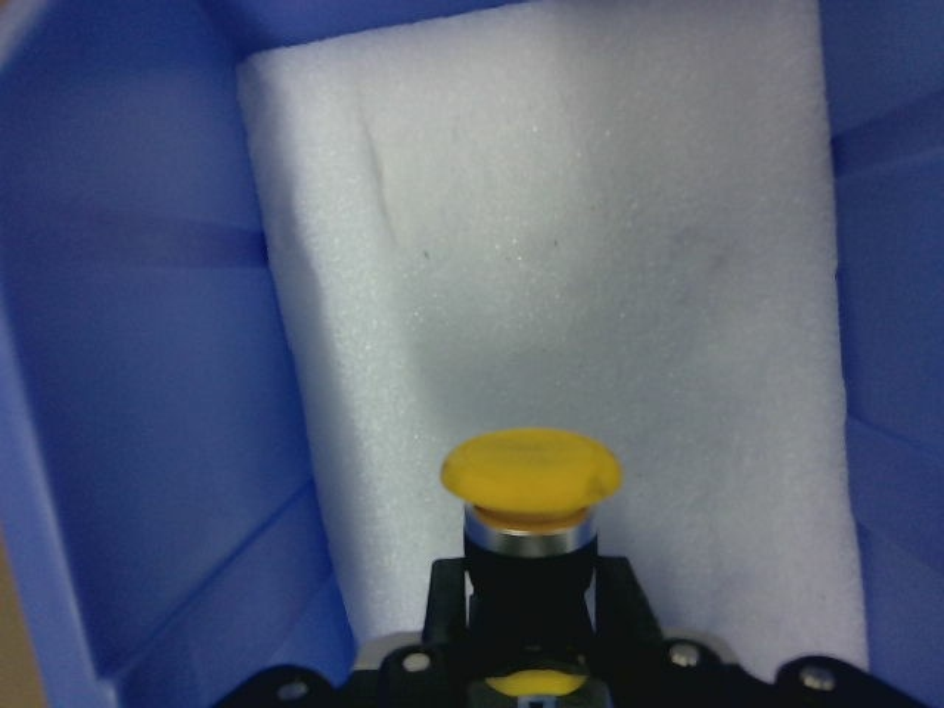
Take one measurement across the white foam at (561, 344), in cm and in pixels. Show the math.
Real span ≈ 16.6 cm
Edge pixels: (298, 364), (836, 325)
Span in pixels = √((836 − 298)² + (364 − 325)²) = 539 px
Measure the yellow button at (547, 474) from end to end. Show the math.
Real span ≈ 3.8 cm
Edge pixels: (443, 474), (620, 474)
Span in pixels = 620 − 443 = 177 px
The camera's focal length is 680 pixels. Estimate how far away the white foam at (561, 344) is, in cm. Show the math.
Depth = focal length × real span / span in pixels = 680 × 16.6 / 539 = 20.9 cm
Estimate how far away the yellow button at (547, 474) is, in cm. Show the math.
Depth = focal length × real span / span in pixels = 680 × 3.8 / 177 = 14.6 cm
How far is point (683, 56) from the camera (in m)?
0.199
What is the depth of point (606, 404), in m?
0.213
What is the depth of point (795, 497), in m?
0.212
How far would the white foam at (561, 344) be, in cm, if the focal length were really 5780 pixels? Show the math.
Depth = focal length × real span / span in pixels = 5780 × 16.6 / 539 = 178.0 cm
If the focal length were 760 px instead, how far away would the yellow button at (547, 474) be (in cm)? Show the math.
Depth = focal length × real span / span in pixels = 760 × 3.8 / 177 = 16.3 cm
